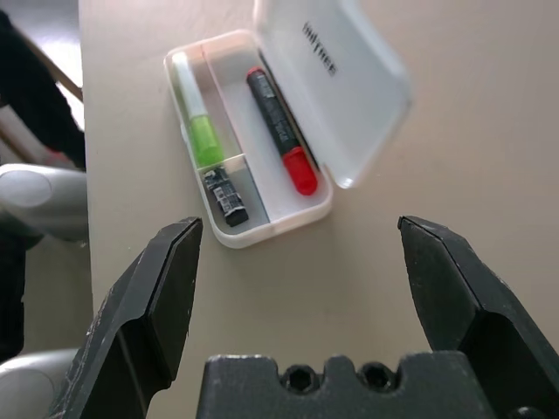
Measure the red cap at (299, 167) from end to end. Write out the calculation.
Real size ≈ 3.5 cm
Edge pixels: (291, 151), (312, 193)
Size in pixels = √((312 − 291)² + (193 − 151)²) = 47 px
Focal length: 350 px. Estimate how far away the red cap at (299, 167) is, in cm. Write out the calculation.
Distance from the camera = focal length × real size / size in pixels = 350 × 3.5 / 47 = 26.1 cm
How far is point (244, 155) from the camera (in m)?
0.261
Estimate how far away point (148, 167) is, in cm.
27.6
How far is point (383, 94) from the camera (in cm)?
17.9
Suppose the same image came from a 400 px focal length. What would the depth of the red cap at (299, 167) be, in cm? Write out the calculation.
Distance from the camera = focal length × real size / size in pixels = 400 × 3.5 / 47 = 29.8 cm
